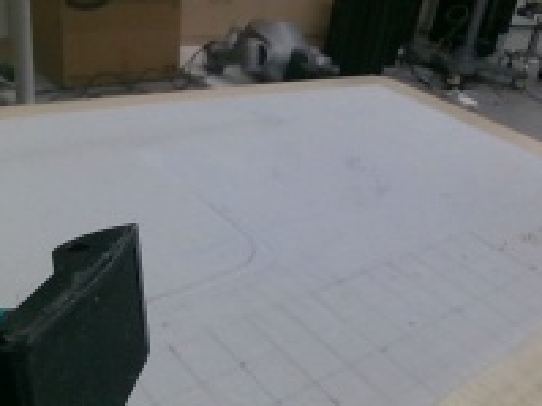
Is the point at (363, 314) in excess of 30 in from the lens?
No
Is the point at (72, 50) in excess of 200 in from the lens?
No
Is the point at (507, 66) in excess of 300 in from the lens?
No
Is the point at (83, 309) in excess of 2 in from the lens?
Yes
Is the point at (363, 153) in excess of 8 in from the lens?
Yes
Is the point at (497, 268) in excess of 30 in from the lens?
No
